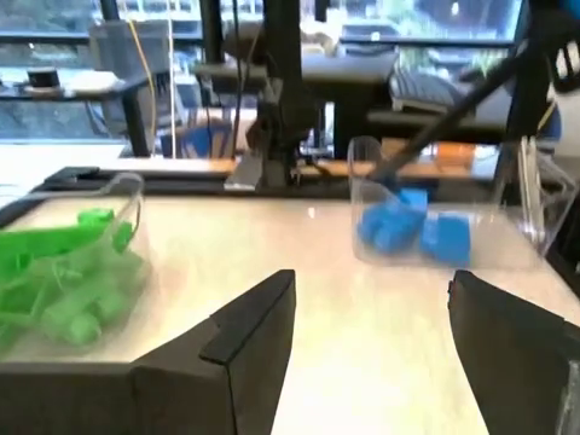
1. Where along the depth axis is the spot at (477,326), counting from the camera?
0.080 m
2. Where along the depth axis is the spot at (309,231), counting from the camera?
0.540 m
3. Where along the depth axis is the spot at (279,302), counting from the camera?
0.087 m
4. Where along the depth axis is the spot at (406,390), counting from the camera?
0.309 m
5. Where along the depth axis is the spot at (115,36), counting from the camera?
2.356 m
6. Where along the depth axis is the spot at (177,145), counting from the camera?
2.323 m
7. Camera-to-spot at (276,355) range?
0.086 m
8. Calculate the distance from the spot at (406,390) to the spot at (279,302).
0.272 m
